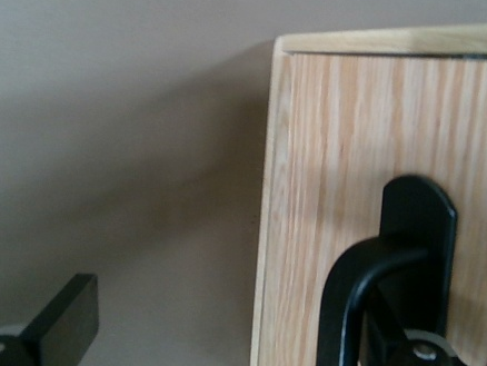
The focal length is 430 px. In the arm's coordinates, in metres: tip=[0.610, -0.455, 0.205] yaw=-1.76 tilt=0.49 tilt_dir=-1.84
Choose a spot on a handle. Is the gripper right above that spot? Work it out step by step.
Handle: pixel (344, 306)
Where the gripper would land: (112, 142)
Error right in the image ≈ 0.046 m
Error up in the image ≈ -0.025 m
Image right, in the arm's axes = (cos(yaw), sin(yaw)) = (cos(-1.76), sin(-1.76)) = (-0.188, -0.982)
Image up, in the arm's axes = (-sin(yaw), cos(yaw)) = (0.982, -0.188)
Move = error right · image right + error up · image up = 0.046 · (-0.188, -0.982) + (-0.025) · (0.982, -0.188) = (-0.033, -0.040) m
New position = tip + move = (0.610, -0.455) + (-0.033, -0.040) = (0.577, -0.495) m
Distance to move = √((-0.033)² + (-0.040)²) = 0.052 m
Lined up (within 0.02 m)? 0.052 ≥ 0.02, so no
